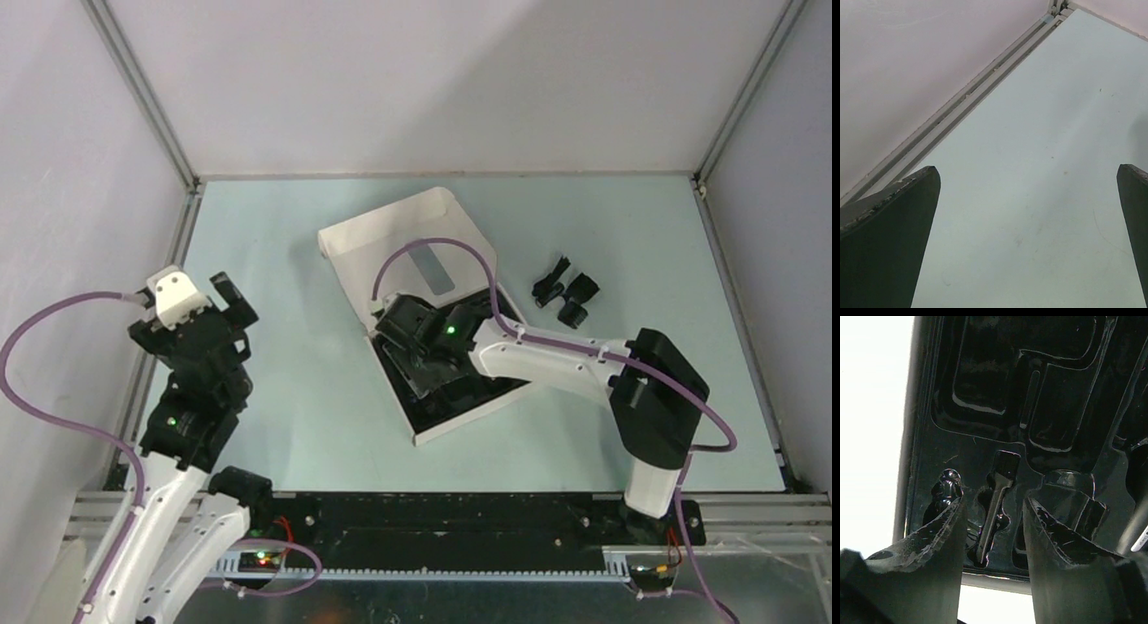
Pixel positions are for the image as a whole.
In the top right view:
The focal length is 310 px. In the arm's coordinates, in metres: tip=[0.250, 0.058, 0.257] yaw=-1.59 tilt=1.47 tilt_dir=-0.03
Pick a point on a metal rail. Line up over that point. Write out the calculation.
Metal rail: pixel (960, 98)
Going straight down, the gripper lands at: (1010, 274)
Offset right in the picture ≈ -0.095 m
Offset up in the picture ≈ 0.289 m
Picture right, in the arm's axes = (cos(yaw), sin(yaw)) = (cos(-1.59), sin(-1.59)) = (-0.019, -1.000)
Picture up, in the arm's axes = (-sin(yaw), cos(yaw)) = (1.000, -0.019)
Move = offset right × picture right + offset up × picture up = -0.095 × (-0.019, -1.000) + 0.289 × (1.000, -0.019) = (0.291, 0.090) m
New position = tip + move = (0.250, 0.058) + (0.291, 0.090) = (0.541, 0.148) m
Distance to move = √(0.291² + 0.090²) = 0.305 m
Lined up to begin with (within 0.02 m)? 0.305 ≥ 0.02, so no
